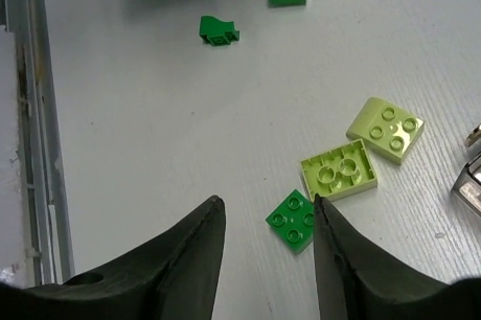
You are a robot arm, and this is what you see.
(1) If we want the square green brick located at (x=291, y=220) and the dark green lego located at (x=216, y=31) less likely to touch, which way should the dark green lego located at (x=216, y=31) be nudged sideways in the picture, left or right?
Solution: left
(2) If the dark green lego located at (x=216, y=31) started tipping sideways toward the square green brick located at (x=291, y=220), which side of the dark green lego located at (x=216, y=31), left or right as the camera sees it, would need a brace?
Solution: right
